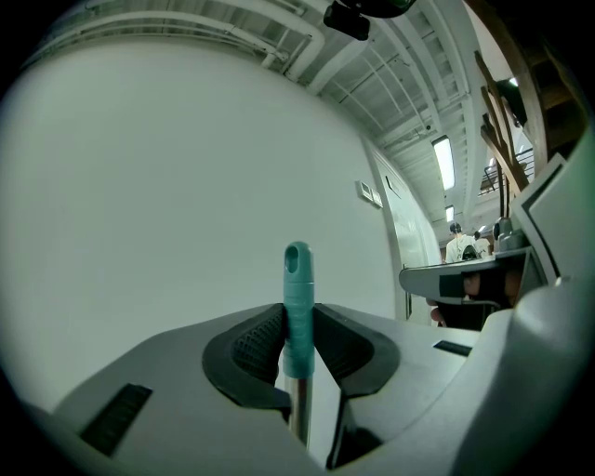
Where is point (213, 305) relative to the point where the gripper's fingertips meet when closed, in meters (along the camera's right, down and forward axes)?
(-0.142, 0.055, 0.077)

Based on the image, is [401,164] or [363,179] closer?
[363,179]

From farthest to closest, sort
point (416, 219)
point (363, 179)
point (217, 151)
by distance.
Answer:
point (416, 219) → point (363, 179) → point (217, 151)

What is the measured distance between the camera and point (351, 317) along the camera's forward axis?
8.0cm

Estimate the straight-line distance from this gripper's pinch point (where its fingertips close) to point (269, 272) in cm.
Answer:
16.3

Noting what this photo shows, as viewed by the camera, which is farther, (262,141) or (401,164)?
(401,164)

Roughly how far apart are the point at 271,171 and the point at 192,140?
7.75 inches

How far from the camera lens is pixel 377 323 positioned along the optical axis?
68mm

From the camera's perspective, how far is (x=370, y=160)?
871 millimetres

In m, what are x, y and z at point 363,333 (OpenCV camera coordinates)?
(0.034, 0.051, 0.061)

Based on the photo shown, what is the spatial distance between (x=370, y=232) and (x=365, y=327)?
555mm

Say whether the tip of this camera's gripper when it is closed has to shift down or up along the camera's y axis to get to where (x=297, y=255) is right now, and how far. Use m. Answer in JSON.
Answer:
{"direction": "up", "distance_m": 0.040}

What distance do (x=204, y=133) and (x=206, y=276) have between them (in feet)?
1.03

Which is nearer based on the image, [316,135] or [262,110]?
[262,110]

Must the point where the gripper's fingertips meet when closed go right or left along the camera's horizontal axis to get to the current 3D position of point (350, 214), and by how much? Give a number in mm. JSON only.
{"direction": "right", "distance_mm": 184}

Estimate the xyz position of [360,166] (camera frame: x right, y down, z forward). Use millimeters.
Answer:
(348, -396, 707)

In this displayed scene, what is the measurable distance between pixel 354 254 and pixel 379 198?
0.48m

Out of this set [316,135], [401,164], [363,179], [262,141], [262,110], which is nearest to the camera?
[262,141]

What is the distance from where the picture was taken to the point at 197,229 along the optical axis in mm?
203

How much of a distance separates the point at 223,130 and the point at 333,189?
0.38 m

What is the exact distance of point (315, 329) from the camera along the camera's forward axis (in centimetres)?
9.8

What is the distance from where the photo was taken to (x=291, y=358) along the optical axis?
96 millimetres

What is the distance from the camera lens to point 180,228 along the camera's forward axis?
7.34 inches

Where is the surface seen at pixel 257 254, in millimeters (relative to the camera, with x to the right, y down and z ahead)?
(-78, 33, 255)

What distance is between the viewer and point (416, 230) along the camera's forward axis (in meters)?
1.28

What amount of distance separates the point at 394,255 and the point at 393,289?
0.18 meters

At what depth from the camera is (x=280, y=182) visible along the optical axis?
334 mm
